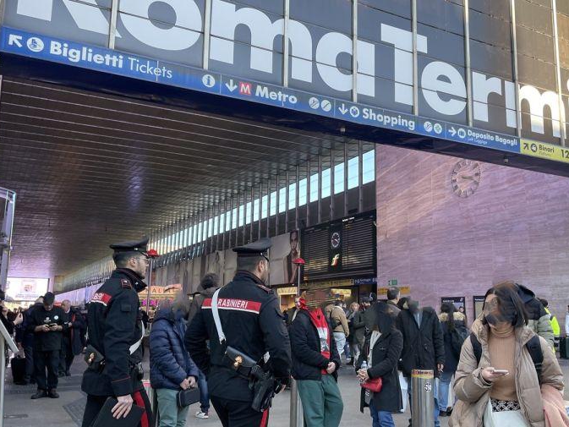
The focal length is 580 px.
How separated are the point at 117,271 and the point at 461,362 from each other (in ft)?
8.24

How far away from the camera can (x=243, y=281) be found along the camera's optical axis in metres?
4.10

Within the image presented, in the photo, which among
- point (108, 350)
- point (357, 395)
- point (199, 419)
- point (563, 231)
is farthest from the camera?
point (563, 231)

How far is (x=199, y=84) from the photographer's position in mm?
10809

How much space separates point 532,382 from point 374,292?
22332 millimetres

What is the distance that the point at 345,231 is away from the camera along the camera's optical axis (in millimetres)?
27614

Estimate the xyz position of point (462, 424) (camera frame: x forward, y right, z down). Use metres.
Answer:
(3.20, 0.99, 1.18)

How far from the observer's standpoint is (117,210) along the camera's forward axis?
45.0 m

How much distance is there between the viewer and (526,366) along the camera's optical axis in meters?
3.04

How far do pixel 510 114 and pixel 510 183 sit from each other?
18.0ft

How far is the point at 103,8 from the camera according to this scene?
1065 cm

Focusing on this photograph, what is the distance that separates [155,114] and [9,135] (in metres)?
8.13

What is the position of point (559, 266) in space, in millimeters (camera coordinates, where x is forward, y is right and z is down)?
(17776, 8629, 1674)

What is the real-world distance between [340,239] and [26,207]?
2678 centimetres

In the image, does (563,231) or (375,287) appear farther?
(375,287)

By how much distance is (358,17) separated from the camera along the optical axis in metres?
13.2

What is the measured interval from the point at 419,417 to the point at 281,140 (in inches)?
870

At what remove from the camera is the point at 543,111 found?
15.1 meters

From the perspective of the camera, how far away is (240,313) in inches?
156

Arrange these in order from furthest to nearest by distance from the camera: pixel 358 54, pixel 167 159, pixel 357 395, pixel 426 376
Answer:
1. pixel 167 159
2. pixel 358 54
3. pixel 357 395
4. pixel 426 376

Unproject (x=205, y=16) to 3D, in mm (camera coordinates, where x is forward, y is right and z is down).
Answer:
(11551, -1545, -3887)

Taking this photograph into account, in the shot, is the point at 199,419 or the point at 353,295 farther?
the point at 353,295

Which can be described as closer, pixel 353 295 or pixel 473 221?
pixel 473 221
